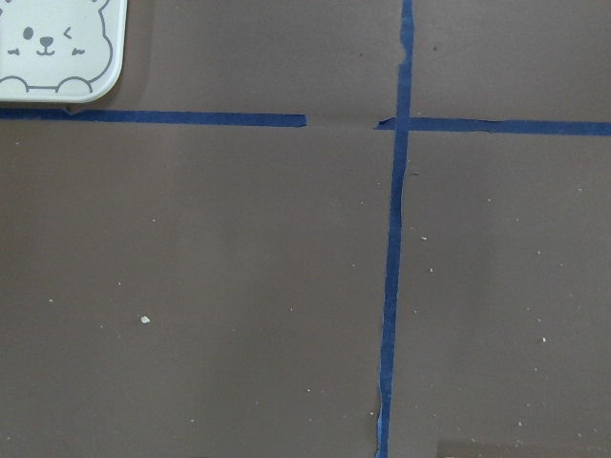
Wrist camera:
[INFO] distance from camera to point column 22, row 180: 36.3 cm
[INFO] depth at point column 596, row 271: 31.2 cm
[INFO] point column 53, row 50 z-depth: 36.2 cm
